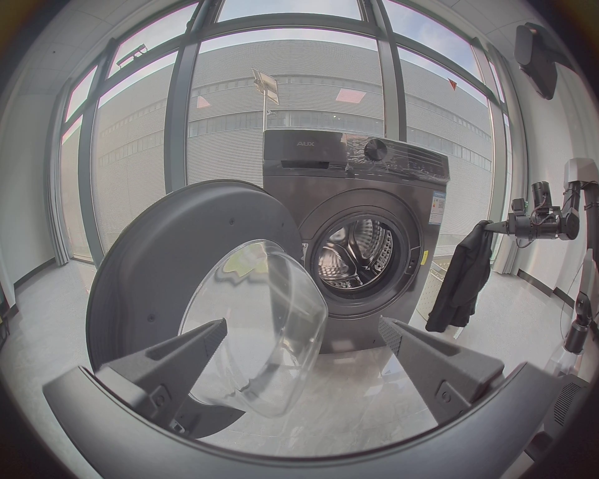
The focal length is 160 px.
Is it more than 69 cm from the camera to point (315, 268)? no
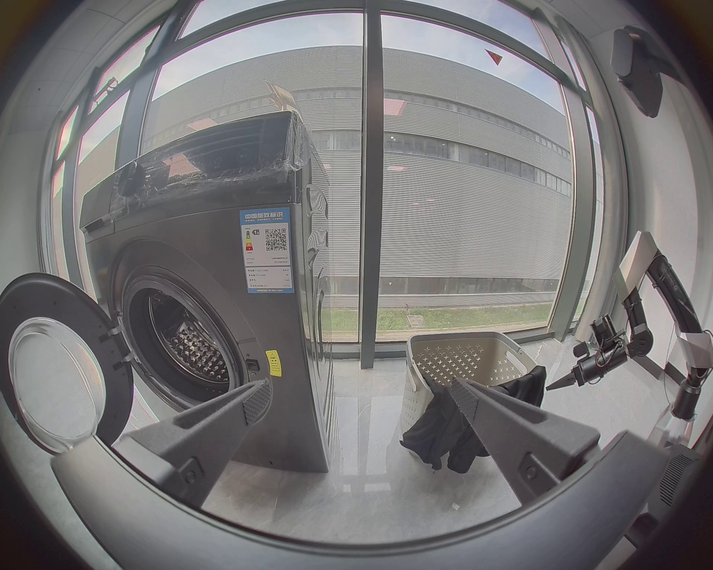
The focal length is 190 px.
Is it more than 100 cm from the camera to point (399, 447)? no
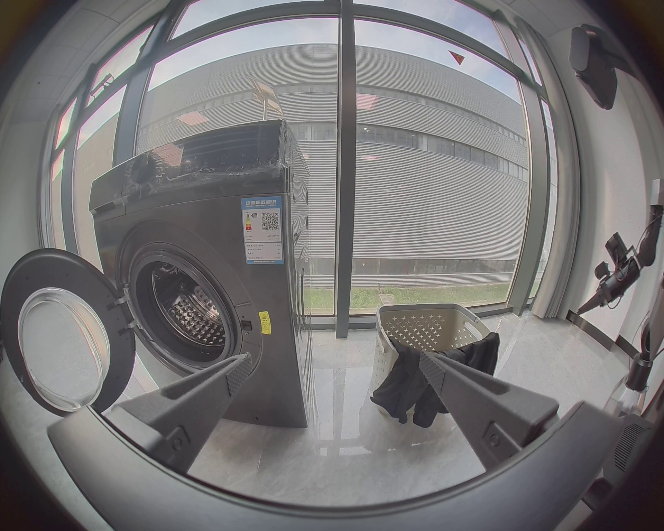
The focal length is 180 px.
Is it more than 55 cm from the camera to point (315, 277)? yes
